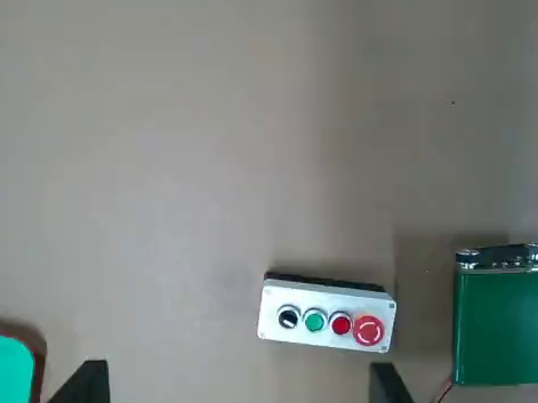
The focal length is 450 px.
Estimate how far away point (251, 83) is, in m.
0.582
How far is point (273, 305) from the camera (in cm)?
56.2
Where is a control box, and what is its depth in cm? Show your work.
Location: (305, 311)
Opposite edges: (260, 305), (393, 320)
Span in the image = sqrt((393 - 260)^2 + (320 - 305)^2) = 134 px
Actual span: about 16.9 cm
Depth = focal length * actual span / span in the image = 450 * 16.9 / 134 = 56.8 cm
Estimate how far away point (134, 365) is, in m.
0.647
